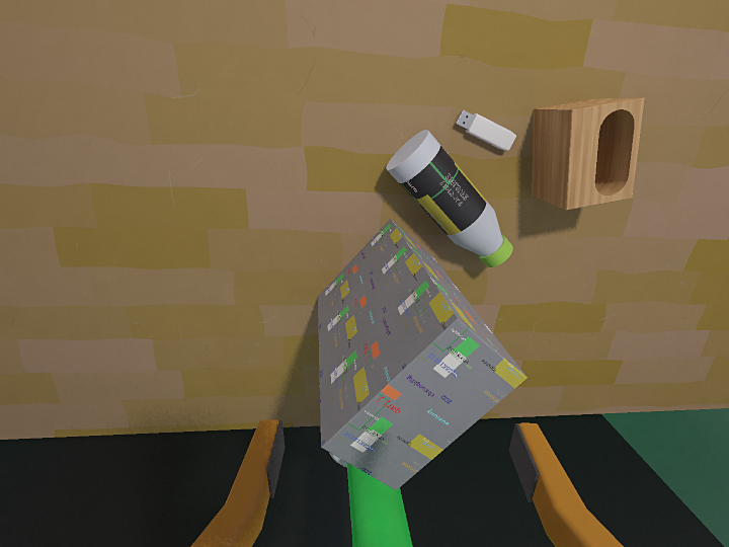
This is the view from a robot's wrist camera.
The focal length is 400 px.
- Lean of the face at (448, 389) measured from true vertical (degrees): 90
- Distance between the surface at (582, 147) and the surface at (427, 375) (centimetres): 23
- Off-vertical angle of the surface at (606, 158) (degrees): 0
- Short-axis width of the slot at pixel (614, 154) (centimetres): 3
